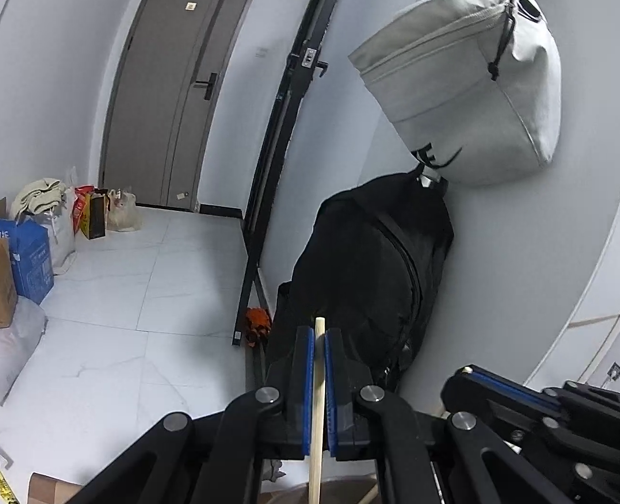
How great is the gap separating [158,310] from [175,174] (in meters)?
1.363

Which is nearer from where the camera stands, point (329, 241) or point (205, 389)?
point (329, 241)

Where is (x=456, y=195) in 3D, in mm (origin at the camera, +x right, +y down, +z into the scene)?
(208, -83, 378)

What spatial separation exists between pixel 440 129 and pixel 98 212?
5.681ft

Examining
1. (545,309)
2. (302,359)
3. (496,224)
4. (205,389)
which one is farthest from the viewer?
(205,389)

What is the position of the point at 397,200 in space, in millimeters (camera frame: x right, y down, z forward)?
(113, -67, 367)

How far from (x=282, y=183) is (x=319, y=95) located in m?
0.433

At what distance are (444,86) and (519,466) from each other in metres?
0.270

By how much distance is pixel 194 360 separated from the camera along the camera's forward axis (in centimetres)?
90.0

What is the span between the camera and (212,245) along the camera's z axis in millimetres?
1748

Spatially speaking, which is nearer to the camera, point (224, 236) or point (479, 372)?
point (479, 372)

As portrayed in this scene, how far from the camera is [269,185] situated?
80.3 cm

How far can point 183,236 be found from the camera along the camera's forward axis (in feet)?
5.729

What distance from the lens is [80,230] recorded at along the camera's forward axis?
1354 mm

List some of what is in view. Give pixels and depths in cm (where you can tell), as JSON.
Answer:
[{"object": "pale wooden chopstick", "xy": [316, 441]}, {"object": "hanging grey bag", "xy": [465, 83], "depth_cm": 20.4}, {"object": "black backpack", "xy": [374, 274], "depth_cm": 32.5}, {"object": "grey door", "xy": [174, 83], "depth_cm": 173.1}]

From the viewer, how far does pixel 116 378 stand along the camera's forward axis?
0.704m

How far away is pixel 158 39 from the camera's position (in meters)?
1.519

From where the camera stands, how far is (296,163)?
1.130 m
